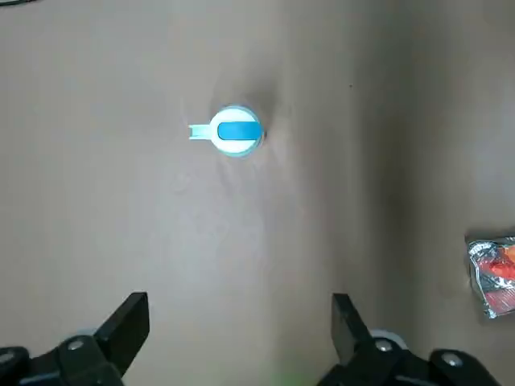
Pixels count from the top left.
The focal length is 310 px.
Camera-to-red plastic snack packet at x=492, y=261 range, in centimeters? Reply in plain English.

The depth of the red plastic snack packet at x=492, y=261 is 60.1cm.

